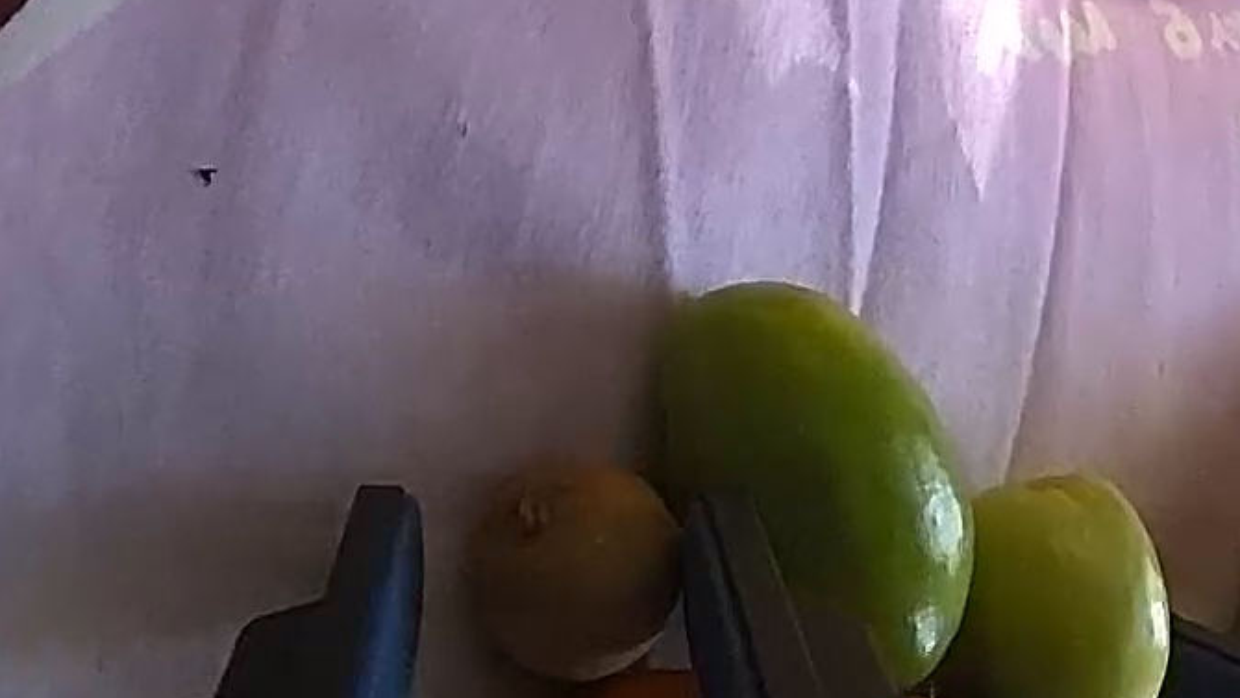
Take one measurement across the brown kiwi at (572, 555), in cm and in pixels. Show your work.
Physical size ≈ 2.6 cm
Endpoints: (572, 461), (572, 684)
Size in the image = 684 - 461 = 223 px
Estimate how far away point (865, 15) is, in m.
0.169
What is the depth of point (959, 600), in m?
0.128
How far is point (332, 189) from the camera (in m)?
0.132
